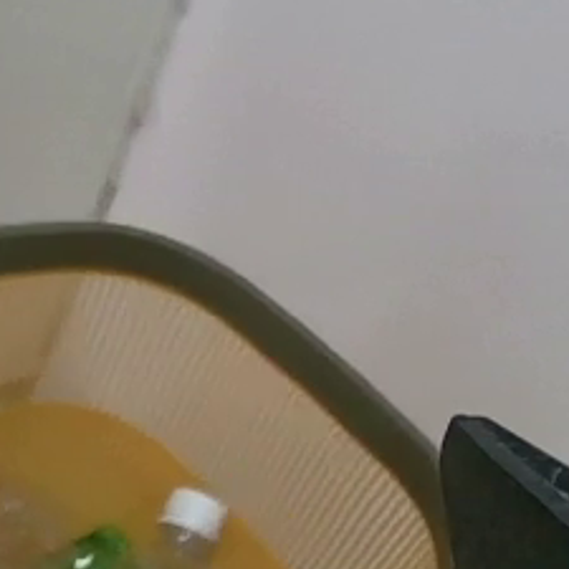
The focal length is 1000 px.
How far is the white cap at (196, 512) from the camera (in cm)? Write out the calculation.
Physical size ≈ 3.2 cm
Edges: (167, 501), (223, 522)
Size in the image = √((223 − 167)² + (522 − 501)²) = 60 px
Distance = focal length × physical size ÷ size in the image = 1000 × 3.2 ÷ 60 = 53.3 cm
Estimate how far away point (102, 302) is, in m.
0.512
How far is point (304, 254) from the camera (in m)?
0.698
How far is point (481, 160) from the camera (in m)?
0.608
